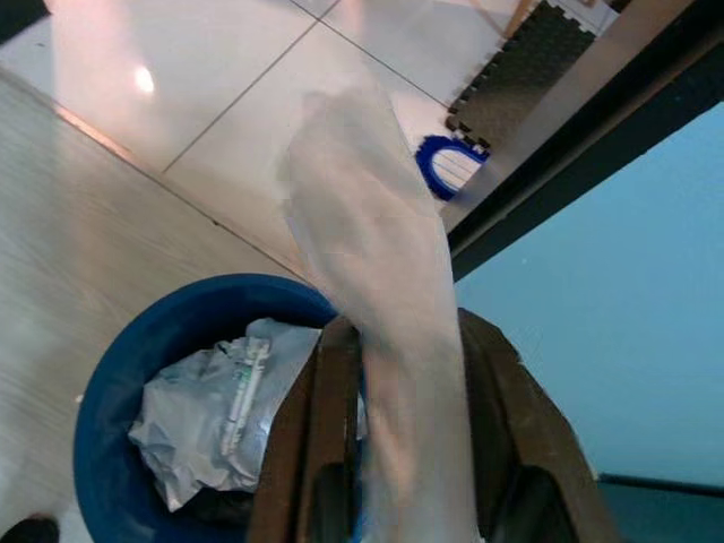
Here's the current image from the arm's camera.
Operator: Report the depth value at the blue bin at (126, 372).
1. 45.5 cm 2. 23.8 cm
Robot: 1
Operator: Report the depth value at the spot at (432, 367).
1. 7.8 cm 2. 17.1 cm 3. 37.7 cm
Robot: 1
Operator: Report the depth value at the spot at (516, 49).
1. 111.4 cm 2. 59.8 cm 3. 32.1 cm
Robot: 1
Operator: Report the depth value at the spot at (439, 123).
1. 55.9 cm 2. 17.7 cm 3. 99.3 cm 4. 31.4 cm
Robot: 3
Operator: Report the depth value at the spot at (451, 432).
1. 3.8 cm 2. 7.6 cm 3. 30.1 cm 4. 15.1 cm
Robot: 2
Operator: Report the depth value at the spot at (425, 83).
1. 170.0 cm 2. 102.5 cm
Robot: 2
